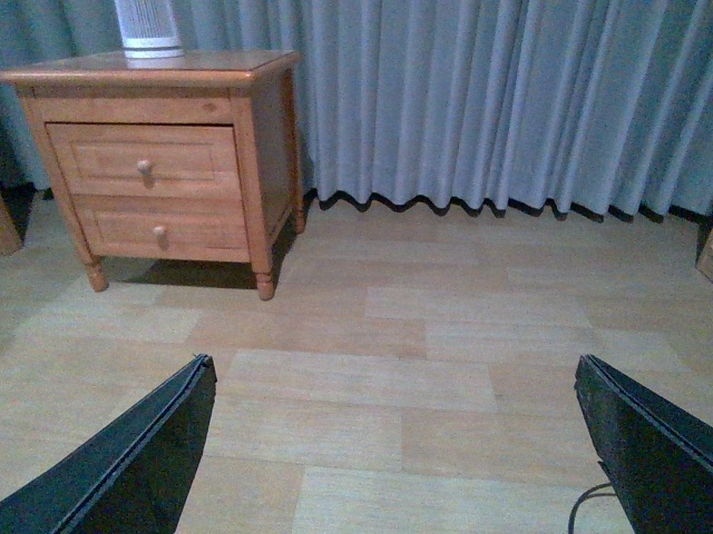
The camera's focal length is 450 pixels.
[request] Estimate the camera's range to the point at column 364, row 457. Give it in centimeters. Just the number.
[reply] 68.8
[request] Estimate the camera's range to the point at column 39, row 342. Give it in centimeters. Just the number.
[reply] 90.0
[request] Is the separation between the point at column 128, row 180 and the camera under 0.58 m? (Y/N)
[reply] N
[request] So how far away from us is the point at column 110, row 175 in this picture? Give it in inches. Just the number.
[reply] 33.4
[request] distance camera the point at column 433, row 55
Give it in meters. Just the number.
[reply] 1.094
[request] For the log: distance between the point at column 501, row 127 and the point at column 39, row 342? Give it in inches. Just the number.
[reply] 46.8
